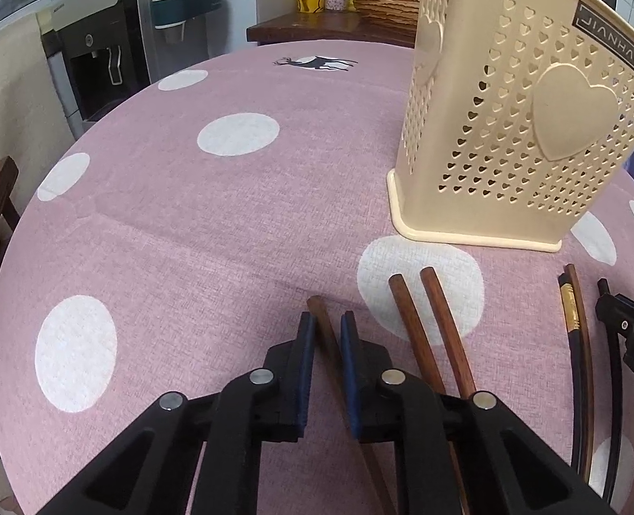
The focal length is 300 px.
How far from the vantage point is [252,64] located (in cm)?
33.1

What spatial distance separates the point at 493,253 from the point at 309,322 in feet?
0.394

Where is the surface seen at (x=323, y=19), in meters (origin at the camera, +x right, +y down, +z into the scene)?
(0.011, -0.616, 0.582)

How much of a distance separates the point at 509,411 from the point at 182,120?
0.307m

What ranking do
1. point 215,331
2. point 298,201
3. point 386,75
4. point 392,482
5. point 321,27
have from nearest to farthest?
point 392,482
point 215,331
point 298,201
point 386,75
point 321,27

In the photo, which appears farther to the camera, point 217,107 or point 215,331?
point 217,107

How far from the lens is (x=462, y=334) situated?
128 millimetres

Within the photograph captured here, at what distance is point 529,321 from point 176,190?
0.763 feet

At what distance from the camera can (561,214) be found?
0.431ft

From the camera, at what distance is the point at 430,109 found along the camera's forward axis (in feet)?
0.347

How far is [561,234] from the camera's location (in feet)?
0.484

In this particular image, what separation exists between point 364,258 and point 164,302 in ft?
0.347

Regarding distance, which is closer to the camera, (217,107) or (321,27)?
(217,107)

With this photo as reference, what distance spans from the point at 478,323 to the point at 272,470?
4.61 inches

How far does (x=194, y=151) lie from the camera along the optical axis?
8.14 inches

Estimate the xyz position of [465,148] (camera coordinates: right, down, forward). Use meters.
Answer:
(0.064, -0.047, 0.109)

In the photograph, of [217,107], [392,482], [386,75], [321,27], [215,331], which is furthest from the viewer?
[321,27]

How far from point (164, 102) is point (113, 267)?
22.4 cm

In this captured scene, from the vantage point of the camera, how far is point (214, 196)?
0.582ft

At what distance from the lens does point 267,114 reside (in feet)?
0.788

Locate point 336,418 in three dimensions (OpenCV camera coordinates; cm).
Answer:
(0.8, 6.5, 10.7)

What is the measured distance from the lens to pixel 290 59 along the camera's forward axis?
1.122 ft

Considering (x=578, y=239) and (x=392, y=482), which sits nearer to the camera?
(x=392, y=482)
